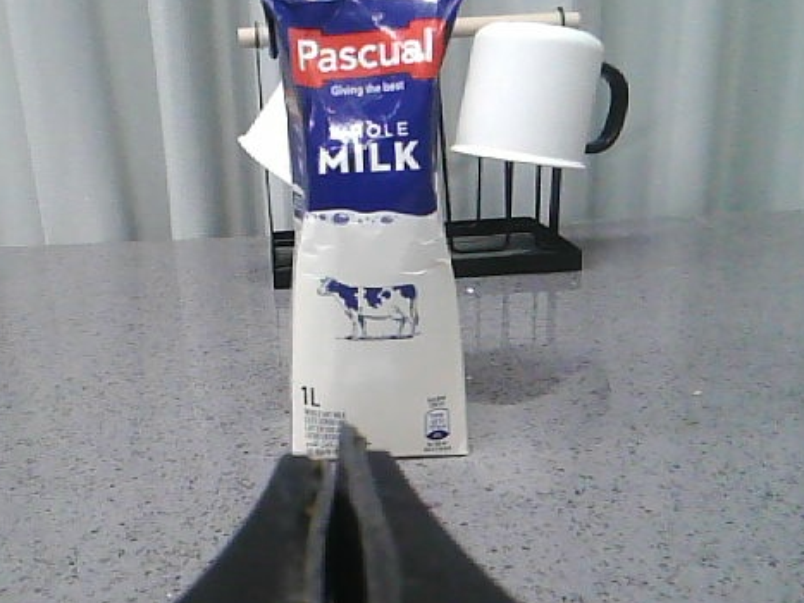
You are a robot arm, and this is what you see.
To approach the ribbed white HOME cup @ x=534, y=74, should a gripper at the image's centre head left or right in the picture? right
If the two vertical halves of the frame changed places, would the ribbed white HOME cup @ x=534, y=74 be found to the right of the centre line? no
